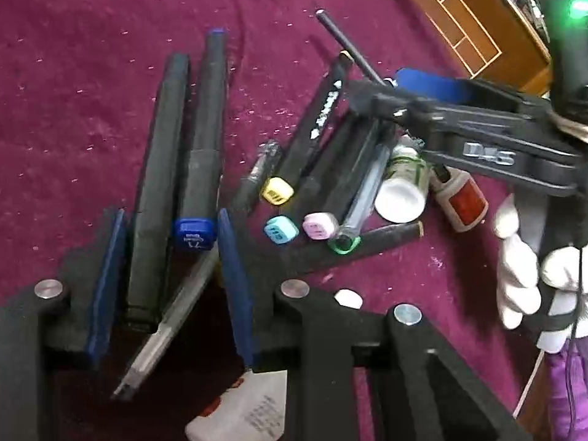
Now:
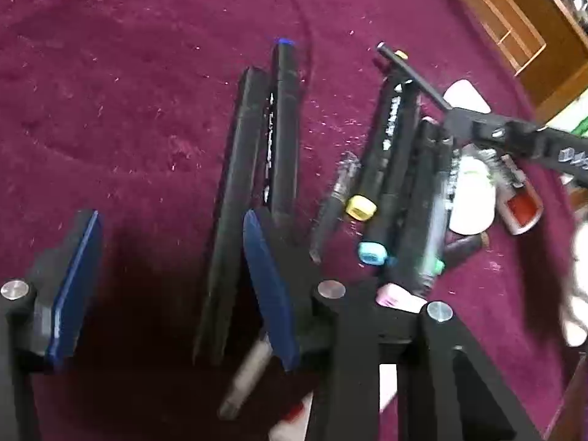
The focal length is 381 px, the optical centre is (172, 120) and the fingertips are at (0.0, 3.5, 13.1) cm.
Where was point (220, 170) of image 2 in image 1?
[139, 153]
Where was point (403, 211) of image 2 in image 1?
[324, 196]
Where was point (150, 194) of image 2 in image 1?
[63, 174]
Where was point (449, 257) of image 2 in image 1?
[371, 240]
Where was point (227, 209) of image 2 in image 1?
[146, 192]
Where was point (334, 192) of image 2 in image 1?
[251, 175]
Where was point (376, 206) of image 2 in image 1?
[294, 190]
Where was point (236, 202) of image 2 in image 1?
[155, 185]
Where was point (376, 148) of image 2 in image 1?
[303, 136]
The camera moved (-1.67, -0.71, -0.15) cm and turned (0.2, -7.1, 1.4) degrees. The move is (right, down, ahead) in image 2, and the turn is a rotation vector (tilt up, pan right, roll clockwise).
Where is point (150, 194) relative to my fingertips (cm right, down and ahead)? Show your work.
In image 1: (63, 174)
Lens distortion: too large to triangulate
Depth by eye ≈ 16.4 cm
Right of the camera = (x − centre x) × depth ÷ focal length = (150 − 172) × 16.4 ÷ 381 = -0.9 cm
Down from the camera = (y − centre y) × depth ÷ focal length = (194 − 120) × 16.4 ÷ 381 = 3.2 cm
From the fingertips = (right, down, depth) − fingertips = (-0.9, 3.2, 16.4) − (0.0, 3.5, 13.1) = (-0.9, -0.3, 3.3) cm
Would the fingertips close on that exact spot? no
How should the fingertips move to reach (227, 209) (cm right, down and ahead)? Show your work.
In image 1: (146, 192)
Lens distortion: too large to triangulate
Depth by eye ≈ 15.8 cm
Right of the camera = (x − centre x) × depth ÷ focal length = (227 − 172) × 15.8 ÷ 381 = 2.3 cm
Down from the camera = (y − centre y) × depth ÷ focal length = (209 − 120) × 15.8 ÷ 381 = 3.7 cm
From the fingertips = (right, down, depth) − fingertips = (2.3, 3.7, 15.8) − (0.0, 3.5, 13.1) = (2.3, 0.2, 2.7) cm
Would the fingertips close on that exact spot? no
